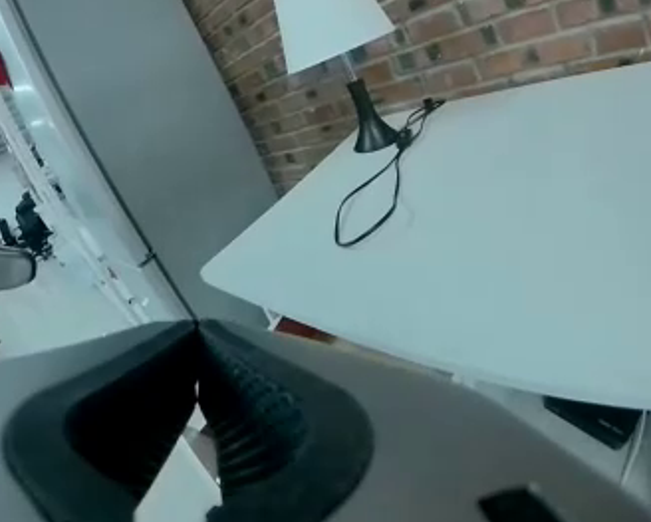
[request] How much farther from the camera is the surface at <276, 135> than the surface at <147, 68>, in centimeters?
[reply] The surface at <276, 135> sits 36.6 cm further back.
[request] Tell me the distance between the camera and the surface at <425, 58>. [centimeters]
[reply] The camera is 60.3 cm from the surface at <425, 58>.
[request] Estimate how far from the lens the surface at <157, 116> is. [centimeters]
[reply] Roughly 64.1 cm.
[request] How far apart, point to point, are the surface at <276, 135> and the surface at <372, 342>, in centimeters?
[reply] 85.8 cm
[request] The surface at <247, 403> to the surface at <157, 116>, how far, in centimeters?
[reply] Around 80.9 cm, point to point.
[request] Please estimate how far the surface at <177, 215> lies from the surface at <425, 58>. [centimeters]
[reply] roughly 73.0 cm
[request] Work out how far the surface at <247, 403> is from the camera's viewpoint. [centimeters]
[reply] Looks like 8.0 cm.
